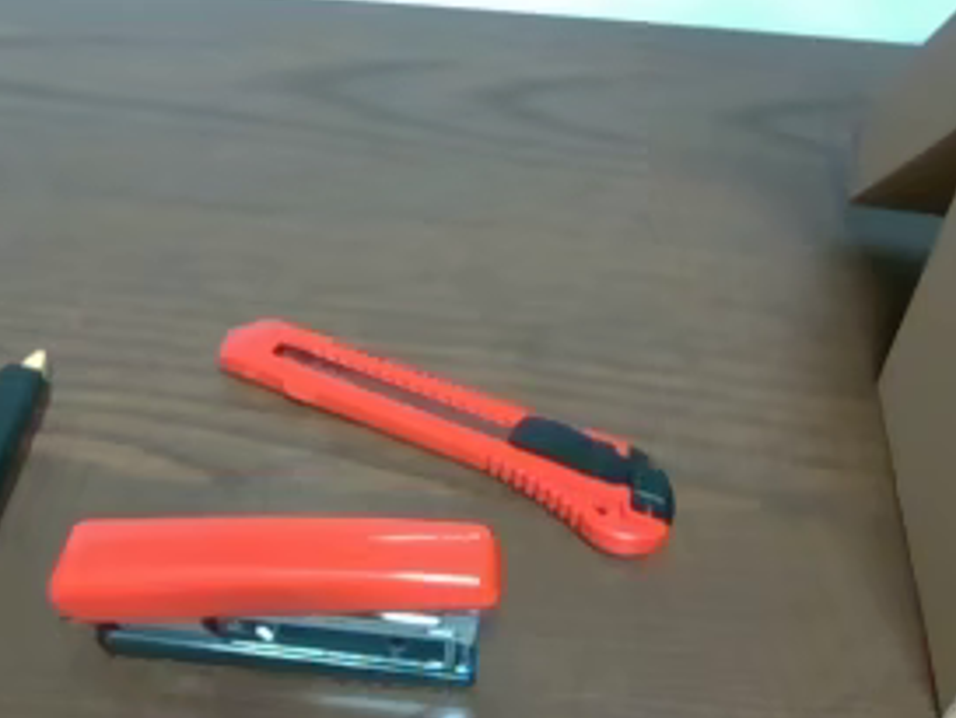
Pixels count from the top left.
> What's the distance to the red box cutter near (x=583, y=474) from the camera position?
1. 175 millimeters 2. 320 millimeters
2
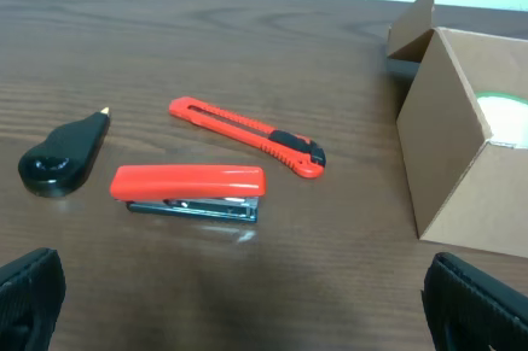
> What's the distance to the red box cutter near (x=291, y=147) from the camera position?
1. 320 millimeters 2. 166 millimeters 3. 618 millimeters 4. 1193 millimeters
1
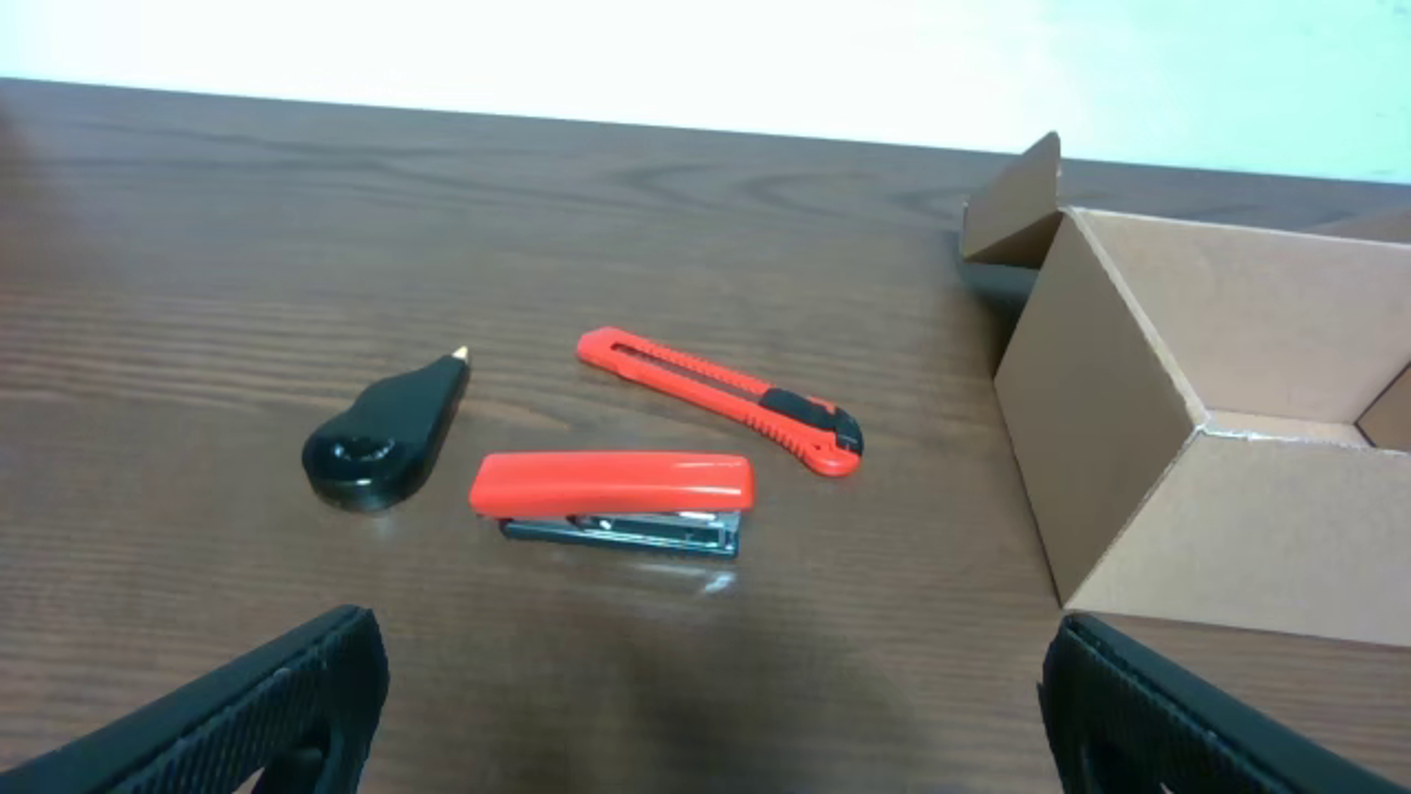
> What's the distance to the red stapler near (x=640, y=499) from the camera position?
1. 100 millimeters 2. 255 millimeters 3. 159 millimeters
2
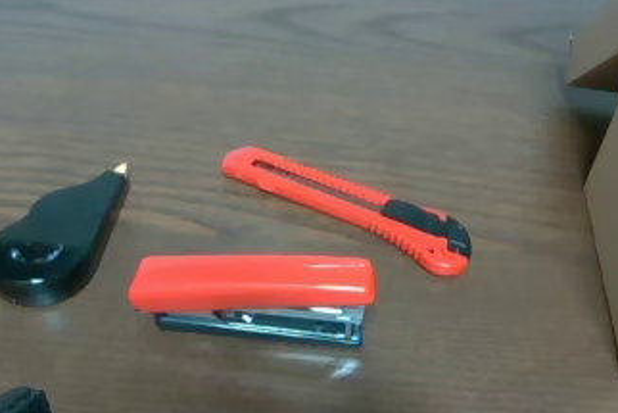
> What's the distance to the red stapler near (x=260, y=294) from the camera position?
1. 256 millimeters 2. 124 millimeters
1
